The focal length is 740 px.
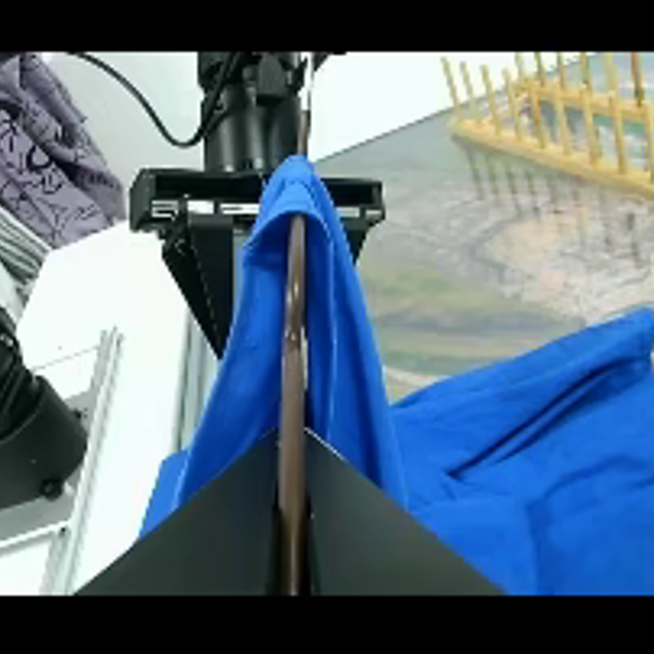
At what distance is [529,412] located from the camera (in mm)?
594

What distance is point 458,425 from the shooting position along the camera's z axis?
1.960 ft

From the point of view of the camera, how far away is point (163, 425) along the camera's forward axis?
0.74 m

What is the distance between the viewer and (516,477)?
556 mm

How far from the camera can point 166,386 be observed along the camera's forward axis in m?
0.79

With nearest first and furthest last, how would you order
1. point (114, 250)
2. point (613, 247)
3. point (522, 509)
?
point (522, 509) → point (613, 247) → point (114, 250)

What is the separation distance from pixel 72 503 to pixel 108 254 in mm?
531

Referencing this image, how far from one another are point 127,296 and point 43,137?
608 mm

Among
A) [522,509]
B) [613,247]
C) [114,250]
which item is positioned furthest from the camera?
[114,250]

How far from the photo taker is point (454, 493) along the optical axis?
0.55m

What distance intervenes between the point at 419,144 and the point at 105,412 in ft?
1.92

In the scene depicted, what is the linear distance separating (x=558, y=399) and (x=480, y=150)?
0.49 metres

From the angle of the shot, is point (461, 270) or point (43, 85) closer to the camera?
point (461, 270)

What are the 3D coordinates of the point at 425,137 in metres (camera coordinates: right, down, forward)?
(0.139, -0.268, 1.079)

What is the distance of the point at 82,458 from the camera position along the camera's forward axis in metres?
0.73

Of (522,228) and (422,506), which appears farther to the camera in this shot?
(522,228)

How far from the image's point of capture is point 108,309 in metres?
0.98

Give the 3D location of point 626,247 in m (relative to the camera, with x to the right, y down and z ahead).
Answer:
(0.282, -0.074, 0.727)

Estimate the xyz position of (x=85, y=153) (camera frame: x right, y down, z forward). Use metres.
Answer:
(-0.467, -0.335, 1.433)

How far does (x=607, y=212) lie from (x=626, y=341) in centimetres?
24.3

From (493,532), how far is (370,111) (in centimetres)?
82.6

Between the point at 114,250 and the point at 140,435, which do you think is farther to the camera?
the point at 114,250

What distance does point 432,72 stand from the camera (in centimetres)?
115.5
